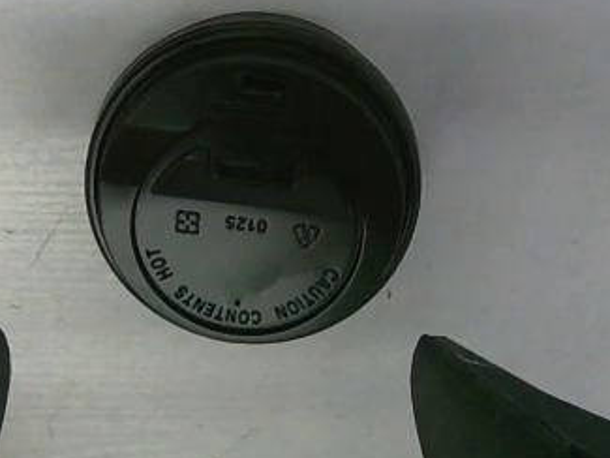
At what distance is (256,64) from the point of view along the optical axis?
0.560 ft

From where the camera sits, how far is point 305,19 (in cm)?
20.1

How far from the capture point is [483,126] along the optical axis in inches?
8.79

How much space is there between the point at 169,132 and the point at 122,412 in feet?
0.37

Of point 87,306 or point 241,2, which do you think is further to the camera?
point 87,306

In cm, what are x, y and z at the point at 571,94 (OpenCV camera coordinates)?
(7.6, -3.9, 22.4)

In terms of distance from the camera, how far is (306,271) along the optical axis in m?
0.20

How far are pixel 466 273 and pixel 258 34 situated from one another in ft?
0.35

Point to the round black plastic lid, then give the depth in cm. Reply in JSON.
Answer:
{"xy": [254, 184], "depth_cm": 18.4}

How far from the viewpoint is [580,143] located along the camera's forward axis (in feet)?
0.76

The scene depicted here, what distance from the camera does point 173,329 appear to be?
0.767 feet

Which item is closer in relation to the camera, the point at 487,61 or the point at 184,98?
the point at 184,98

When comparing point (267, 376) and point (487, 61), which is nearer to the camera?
point (487, 61)

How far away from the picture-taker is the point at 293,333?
7.94 inches

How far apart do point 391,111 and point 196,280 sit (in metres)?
0.07

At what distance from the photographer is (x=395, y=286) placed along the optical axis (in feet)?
0.79

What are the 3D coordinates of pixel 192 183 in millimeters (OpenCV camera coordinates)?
(-28, -11, 182)

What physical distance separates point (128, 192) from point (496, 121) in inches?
4.31
